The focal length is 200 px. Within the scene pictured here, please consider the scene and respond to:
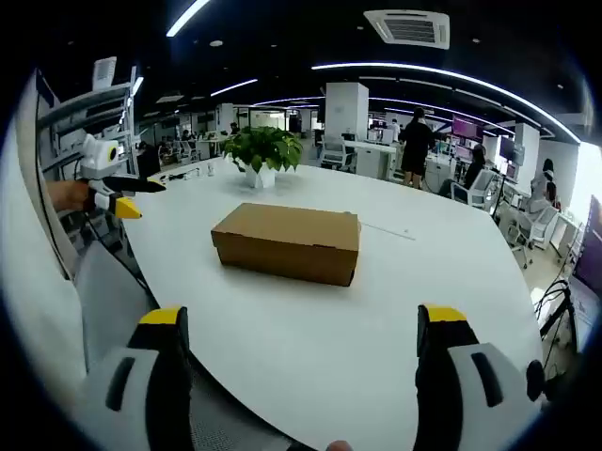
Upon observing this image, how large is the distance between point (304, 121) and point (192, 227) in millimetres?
6086

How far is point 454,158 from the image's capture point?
2.360m

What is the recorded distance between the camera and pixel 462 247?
0.474m

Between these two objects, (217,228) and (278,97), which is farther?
(278,97)

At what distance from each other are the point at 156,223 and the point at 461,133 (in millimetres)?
3652

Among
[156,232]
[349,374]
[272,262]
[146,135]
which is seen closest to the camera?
[349,374]

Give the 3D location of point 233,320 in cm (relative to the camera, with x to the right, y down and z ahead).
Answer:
(-11.6, 16.8, 29.4)

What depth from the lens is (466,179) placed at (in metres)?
1.904

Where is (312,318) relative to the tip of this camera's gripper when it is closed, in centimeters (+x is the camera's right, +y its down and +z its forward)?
(0.8, 10.7, 18.0)

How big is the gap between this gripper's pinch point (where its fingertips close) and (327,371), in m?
0.181

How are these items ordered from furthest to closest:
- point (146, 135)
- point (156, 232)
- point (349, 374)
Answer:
point (146, 135)
point (156, 232)
point (349, 374)

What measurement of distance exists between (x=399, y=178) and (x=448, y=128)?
14.569ft

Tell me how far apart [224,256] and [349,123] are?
5.728m

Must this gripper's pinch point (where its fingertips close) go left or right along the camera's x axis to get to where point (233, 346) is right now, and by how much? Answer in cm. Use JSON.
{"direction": "left", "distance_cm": 11.6}

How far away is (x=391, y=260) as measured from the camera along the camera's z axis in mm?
444

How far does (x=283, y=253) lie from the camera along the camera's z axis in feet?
1.207

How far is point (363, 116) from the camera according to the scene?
16.924ft

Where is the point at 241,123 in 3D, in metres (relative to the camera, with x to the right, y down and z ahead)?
(-1.991, -3.265, 5.758)

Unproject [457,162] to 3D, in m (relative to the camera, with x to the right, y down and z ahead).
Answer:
(2.534, -0.979, 2.372)

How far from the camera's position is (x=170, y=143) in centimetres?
501.8

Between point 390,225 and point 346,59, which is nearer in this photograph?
point 390,225

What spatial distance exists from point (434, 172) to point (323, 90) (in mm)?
4536

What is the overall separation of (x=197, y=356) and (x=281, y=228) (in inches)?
11.34

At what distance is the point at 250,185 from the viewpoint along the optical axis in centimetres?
93.5

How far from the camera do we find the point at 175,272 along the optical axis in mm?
384

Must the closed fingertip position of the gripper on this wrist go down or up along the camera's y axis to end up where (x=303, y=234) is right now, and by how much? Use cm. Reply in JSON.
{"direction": "up", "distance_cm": 3.2}
